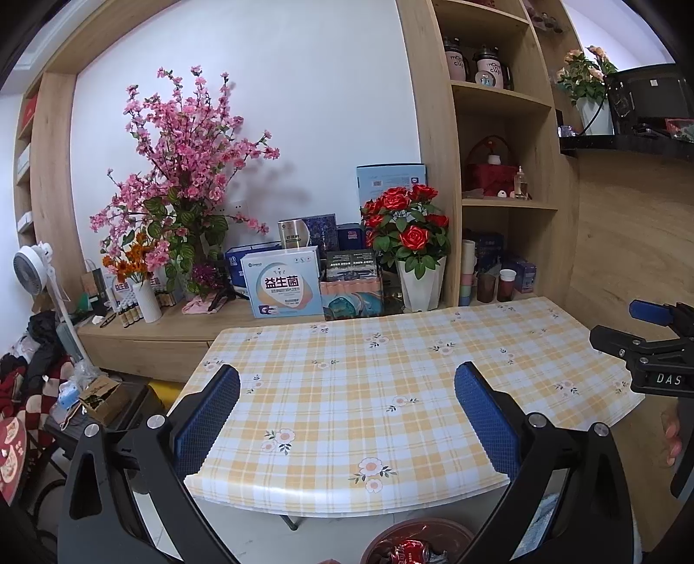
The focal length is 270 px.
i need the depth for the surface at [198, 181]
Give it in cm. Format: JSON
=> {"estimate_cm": 75.9}
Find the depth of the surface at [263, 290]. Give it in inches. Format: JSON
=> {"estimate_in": 36.5}
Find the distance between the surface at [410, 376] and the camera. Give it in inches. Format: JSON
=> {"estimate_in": 22.6}
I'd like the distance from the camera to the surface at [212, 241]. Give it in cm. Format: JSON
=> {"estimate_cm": 112.5}
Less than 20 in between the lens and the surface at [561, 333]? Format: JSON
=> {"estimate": false}
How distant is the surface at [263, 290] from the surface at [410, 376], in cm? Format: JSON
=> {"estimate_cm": 59.5}
